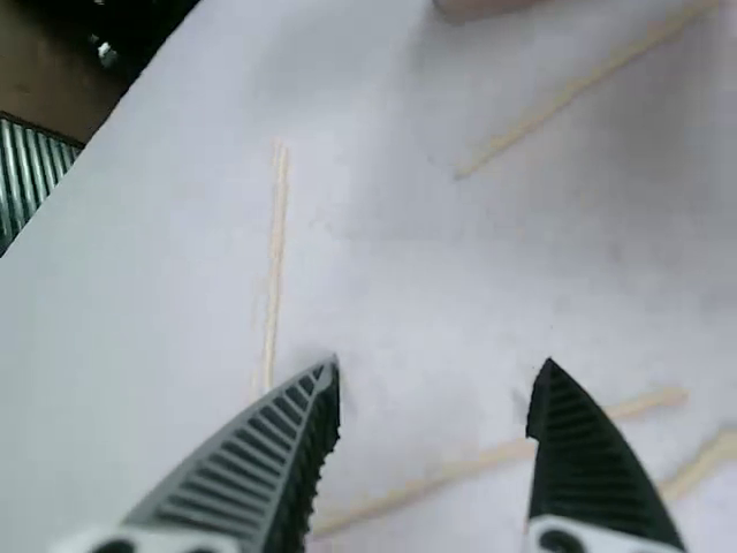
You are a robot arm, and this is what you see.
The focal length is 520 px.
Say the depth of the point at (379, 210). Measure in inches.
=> 10
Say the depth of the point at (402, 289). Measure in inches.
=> 9
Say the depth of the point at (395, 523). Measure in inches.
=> 9
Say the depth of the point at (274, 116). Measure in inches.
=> 12
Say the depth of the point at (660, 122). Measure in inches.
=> 8
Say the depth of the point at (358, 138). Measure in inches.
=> 11
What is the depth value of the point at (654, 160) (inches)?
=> 8
